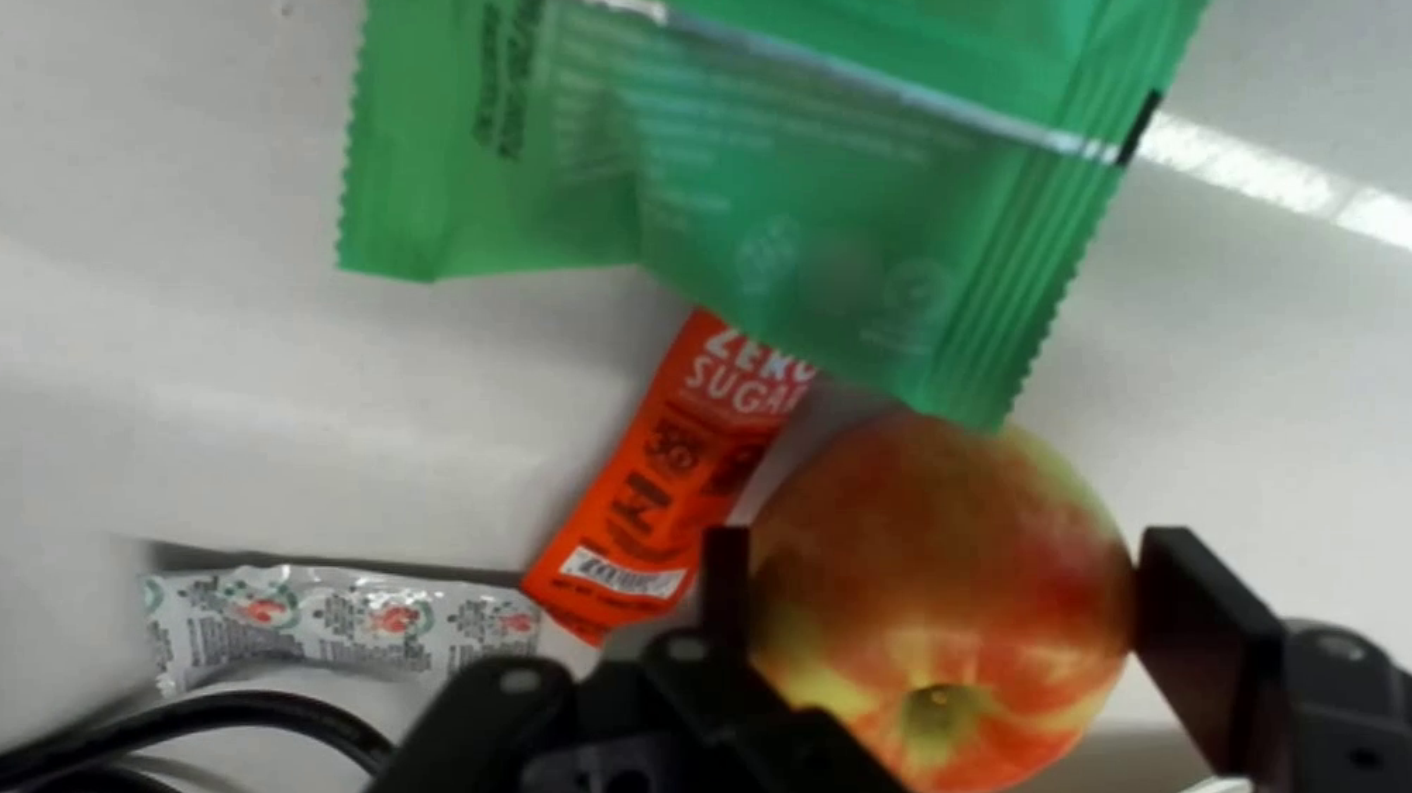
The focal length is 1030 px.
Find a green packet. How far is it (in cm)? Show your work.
Position in the image: (744, 155)
Edge pixels: (340, 199), (1111, 199)
Span in the image = 1111 − 340 = 771 px
True span ≈ 10.0 cm
Distance from the camera = focal length × true span / span in the image = 1030 × 10.0 / 771 = 13.4 cm
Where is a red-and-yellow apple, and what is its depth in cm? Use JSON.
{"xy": [942, 534], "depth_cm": 14.9}
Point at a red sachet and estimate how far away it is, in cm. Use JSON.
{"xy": [667, 479], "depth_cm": 18.0}
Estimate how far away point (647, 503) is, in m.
0.184
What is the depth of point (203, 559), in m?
0.200
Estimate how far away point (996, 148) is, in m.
0.129
